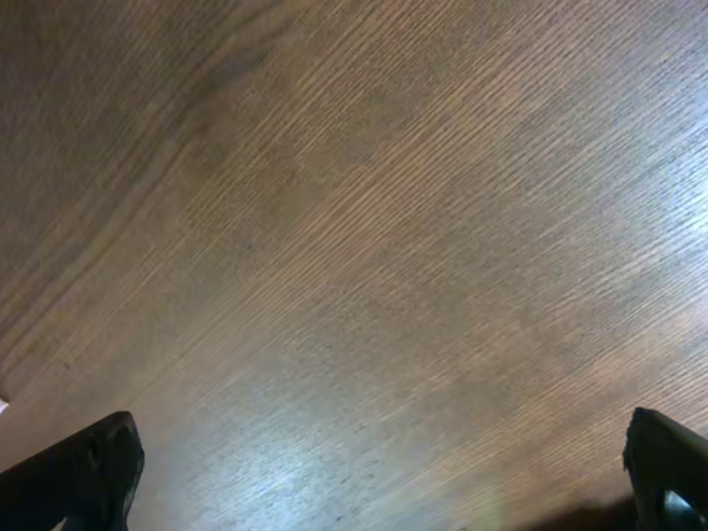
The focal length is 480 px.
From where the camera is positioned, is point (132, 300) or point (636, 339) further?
point (132, 300)

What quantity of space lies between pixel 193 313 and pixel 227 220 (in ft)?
0.209

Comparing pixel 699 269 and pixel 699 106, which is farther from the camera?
pixel 699 269

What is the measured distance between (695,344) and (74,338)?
0.350m

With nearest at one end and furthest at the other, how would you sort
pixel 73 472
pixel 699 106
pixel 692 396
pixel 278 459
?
pixel 73 472 < pixel 699 106 < pixel 692 396 < pixel 278 459

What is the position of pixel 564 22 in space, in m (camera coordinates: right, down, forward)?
(0.084, -0.097, 0.187)

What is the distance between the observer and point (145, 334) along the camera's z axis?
0.290 m

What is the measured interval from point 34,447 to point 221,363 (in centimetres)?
18.0

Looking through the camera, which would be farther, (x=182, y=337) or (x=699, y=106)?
(x=182, y=337)

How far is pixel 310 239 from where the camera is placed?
0.805 feet

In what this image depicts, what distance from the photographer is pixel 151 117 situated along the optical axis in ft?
0.773

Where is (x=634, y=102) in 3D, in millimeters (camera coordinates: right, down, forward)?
(117, -68, 193)

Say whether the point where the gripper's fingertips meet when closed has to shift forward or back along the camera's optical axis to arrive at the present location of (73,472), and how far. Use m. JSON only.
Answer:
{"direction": "back", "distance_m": 0.018}

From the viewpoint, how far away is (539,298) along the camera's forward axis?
235mm

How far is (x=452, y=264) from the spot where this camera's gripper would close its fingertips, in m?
0.152

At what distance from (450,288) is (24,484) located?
0.199 metres

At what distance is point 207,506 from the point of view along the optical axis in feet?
1.122

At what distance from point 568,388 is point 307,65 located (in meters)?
0.209

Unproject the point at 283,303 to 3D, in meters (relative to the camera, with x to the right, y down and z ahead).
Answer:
(-0.038, 0.020, 0.263)

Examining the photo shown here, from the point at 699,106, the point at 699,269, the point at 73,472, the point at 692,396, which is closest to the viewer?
the point at 73,472

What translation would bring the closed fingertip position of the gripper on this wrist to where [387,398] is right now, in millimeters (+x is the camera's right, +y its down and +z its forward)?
(16, 43, 181)

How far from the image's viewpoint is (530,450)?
0.272m

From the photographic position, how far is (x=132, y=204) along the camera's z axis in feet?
0.842

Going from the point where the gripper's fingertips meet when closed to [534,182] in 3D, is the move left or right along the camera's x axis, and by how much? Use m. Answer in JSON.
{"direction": "right", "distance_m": 0.078}

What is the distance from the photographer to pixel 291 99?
8.64 inches

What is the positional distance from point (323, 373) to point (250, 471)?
0.328 feet

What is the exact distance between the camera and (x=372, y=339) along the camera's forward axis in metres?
0.262
